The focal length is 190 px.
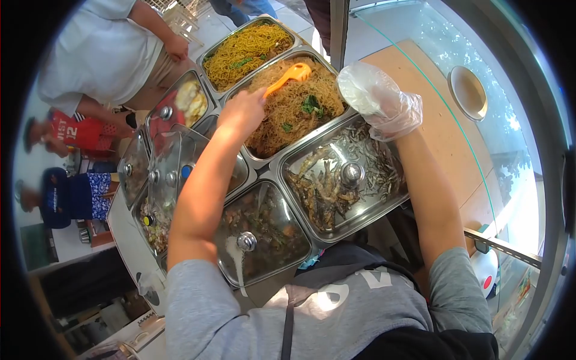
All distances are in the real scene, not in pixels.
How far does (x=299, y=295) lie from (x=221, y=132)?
27.9cm

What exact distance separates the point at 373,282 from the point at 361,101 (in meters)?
0.290

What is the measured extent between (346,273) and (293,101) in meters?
0.376

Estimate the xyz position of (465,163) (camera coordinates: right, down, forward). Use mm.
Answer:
(595, -100, 427)

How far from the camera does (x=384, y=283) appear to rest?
178mm

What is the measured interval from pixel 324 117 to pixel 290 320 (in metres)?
0.436

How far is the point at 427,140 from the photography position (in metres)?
0.462

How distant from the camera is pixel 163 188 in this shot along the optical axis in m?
0.503

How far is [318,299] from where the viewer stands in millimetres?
203

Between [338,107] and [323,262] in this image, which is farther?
[323,262]

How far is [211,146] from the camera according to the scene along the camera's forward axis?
276 millimetres

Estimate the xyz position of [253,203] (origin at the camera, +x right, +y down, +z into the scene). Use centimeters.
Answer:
(-11.5, 3.1, 50.2)

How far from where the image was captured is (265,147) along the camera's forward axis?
0.469 metres

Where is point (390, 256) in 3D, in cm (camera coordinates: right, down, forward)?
(68.6, 46.3, 113.7)

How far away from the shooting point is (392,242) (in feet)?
3.683

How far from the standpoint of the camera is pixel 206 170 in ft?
0.857

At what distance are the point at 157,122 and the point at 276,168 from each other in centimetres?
54.0

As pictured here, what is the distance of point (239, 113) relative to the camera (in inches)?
11.41

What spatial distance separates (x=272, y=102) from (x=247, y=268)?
1.540 ft
